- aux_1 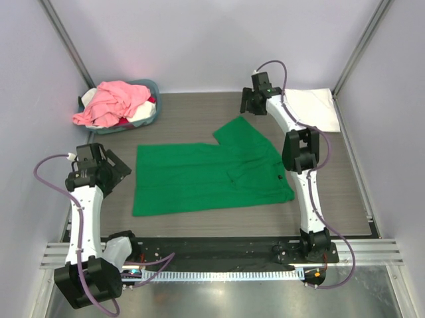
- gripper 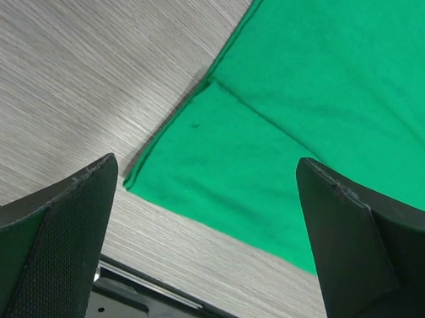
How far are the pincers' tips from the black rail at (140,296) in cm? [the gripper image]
Approximately 25.2 cm
